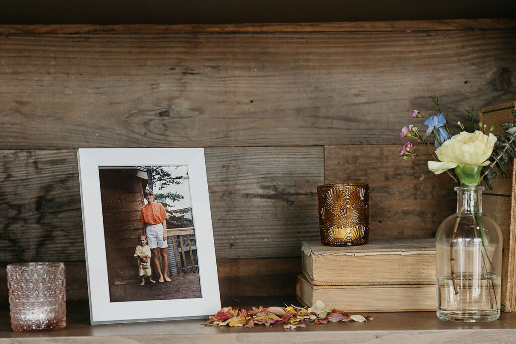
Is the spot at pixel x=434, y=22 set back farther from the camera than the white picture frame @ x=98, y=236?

yes

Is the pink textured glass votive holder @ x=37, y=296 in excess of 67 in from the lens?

no

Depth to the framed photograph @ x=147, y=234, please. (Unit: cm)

around 86 cm

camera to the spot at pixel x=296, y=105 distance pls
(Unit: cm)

around 100 cm

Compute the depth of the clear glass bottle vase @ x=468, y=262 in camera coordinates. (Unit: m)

around 0.84 m

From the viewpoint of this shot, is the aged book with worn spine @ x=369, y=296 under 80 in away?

yes

